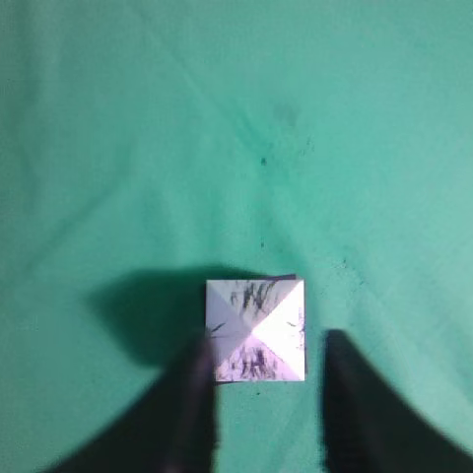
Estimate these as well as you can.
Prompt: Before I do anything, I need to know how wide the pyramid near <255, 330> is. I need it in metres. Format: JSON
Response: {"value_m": 0.058}

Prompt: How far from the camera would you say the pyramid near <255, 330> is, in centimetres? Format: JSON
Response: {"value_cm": 29.2}

